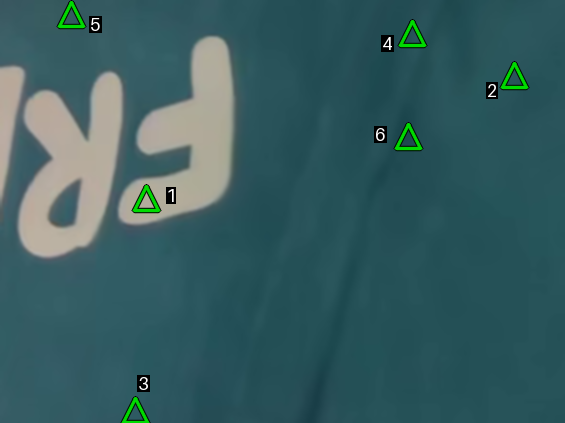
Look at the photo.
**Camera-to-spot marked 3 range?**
It's 29 cm away.

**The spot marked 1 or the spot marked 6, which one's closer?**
The spot marked 6 is closer.

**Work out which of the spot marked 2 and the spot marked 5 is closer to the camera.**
It's the spot marked 2.

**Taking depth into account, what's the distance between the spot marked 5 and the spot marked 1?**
They're about 7 cm apart.

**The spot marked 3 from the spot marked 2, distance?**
I'd say 12 cm.

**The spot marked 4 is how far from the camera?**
About 27 cm.

